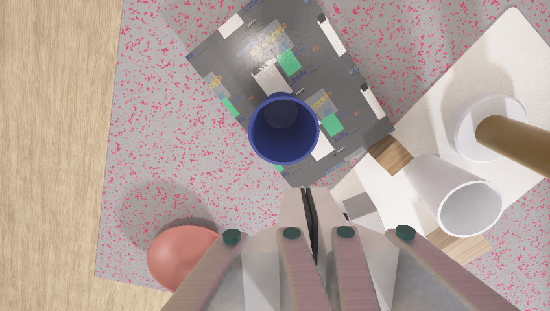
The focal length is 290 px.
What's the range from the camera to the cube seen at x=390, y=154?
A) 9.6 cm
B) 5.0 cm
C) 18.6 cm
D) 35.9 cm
D) 35.9 cm
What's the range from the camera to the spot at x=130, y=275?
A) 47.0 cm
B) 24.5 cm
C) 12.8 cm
A) 47.0 cm
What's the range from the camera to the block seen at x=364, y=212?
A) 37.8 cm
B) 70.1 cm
A) 37.8 cm
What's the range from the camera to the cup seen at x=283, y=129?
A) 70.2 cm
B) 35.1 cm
B) 35.1 cm
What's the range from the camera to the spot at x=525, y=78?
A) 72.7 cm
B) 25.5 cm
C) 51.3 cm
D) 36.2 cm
D) 36.2 cm
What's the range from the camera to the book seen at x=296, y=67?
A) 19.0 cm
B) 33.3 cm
B) 33.3 cm
